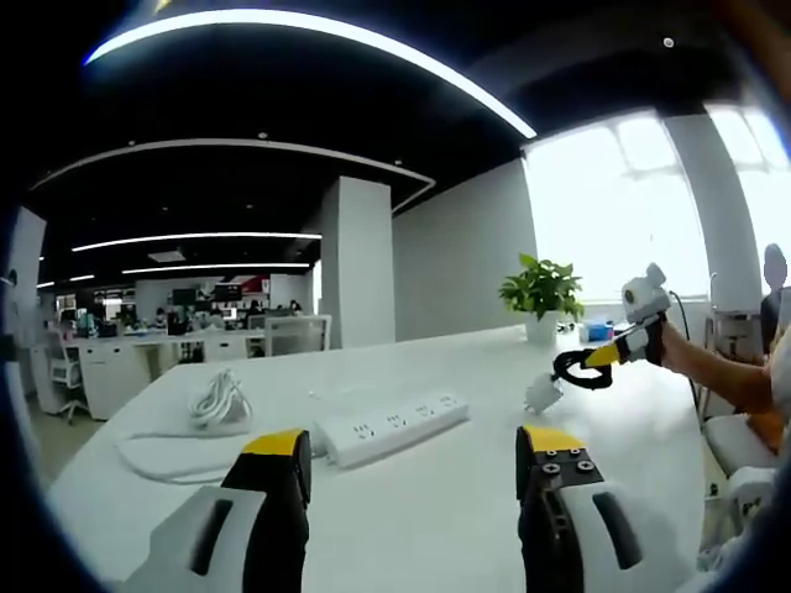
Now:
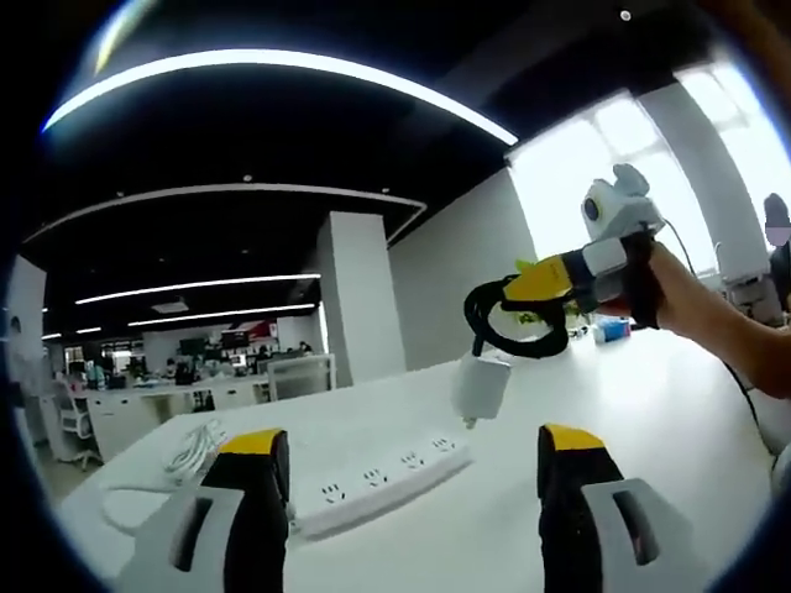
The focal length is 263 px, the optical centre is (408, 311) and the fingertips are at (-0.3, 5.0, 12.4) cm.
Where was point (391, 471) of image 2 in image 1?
[408, 417]
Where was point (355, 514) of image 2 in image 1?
[381, 450]
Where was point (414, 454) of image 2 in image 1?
[425, 405]
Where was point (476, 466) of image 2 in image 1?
[471, 423]
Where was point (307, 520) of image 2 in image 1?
[341, 453]
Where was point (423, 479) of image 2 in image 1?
[433, 426]
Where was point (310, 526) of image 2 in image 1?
[344, 459]
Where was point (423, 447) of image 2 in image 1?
[431, 401]
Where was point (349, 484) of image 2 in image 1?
[376, 425]
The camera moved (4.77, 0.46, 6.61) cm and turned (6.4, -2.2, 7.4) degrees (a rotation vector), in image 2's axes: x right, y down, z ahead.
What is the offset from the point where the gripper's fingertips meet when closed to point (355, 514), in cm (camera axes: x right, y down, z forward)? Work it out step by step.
In image 1: (381, 450)
Lens distortion: too large to triangulate
Estimated depth ≈ 17.8 cm
Right of the camera ≈ -4.7 cm
Down from the camera ≈ 18.0 cm
From the fingertips = (right, down, depth) - fingertips = (-4.7, 18.0, 17.8) - (-0.3, 5.0, 12.4) = (-4.4, 13.0, 5.4) cm
Would the fingertips close on that exact spot? no
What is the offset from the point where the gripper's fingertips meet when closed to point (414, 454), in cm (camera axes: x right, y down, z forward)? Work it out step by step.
In image 1: (425, 405)
Lens distortion: large, but it has little effect on this depth
Corrected for the turn = (425, 405) rotated by (-6.4, 2.2, -7.4) degrees = (451, 436)
Disparity in x = 451 - 414 = 37 px
Pixels from centre = 451 - 408 = 43 px
Depth = (focal length × move right - pixels from centre × move ahead) / disparity = (263 × 4.77 - 43 × 6.61) / 37 = (1254.51 - 284.23) / 37 = 970.28 / 37 = 26.2 cm
Right of the camera ≈ 0.7 cm
Down from the camera ≈ 15.9 cm
From the fingertips = (right, down, depth) - fingertips = (0.7, 15.9, 26.2) - (-0.3, 5.0, 12.4) = (1.0, 10.9, 13.8) cm
Would the fingertips close on that exact spot? no
